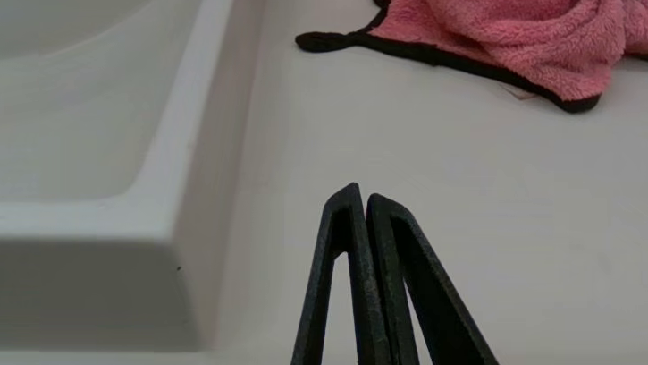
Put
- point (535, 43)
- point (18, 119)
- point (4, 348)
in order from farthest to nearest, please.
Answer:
point (18, 119)
point (535, 43)
point (4, 348)

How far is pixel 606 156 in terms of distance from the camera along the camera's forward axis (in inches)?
11.05

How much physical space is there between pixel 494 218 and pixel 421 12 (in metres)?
0.174

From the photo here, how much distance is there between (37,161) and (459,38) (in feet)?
0.845

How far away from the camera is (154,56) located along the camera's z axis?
0.379m

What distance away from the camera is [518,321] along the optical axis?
20.6 centimetres

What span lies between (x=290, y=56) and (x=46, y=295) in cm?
21.7

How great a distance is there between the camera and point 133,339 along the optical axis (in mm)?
185

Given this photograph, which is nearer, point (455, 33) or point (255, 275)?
point (255, 275)

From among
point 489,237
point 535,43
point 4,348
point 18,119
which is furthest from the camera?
point 18,119

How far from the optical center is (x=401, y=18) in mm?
375

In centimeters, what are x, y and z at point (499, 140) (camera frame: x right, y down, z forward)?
(8.8, -2.1, 28.9)

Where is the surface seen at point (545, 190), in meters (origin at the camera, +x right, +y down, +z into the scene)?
(0.101, 0.004, 0.260)

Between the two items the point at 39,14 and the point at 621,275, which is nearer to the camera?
the point at 621,275

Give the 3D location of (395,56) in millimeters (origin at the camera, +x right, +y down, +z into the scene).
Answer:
(43, -74, 348)

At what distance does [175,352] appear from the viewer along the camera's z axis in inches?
7.45

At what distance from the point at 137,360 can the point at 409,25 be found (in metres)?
0.268

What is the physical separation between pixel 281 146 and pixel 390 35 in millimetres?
122

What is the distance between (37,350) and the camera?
0.615ft

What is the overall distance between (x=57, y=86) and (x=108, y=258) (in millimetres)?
280

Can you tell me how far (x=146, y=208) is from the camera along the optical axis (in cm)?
16.6

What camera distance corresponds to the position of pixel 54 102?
0.384 meters

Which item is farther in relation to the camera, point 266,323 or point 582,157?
point 582,157
